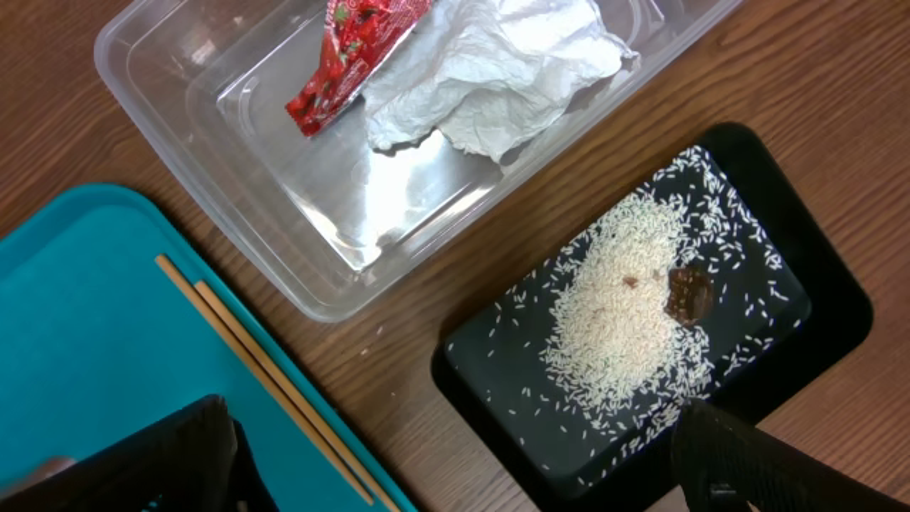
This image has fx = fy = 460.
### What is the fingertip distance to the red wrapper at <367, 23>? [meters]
0.266 m.

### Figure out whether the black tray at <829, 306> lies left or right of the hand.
Right.

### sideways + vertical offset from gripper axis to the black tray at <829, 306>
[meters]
Right by 0.284 m, then down by 0.108 m.

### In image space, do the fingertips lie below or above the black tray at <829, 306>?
Below.

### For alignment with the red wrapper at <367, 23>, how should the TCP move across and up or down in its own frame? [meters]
Left by 0.053 m, then up by 0.083 m.

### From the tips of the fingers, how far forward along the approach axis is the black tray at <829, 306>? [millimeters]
227 mm.

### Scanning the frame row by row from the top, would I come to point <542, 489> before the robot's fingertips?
No.

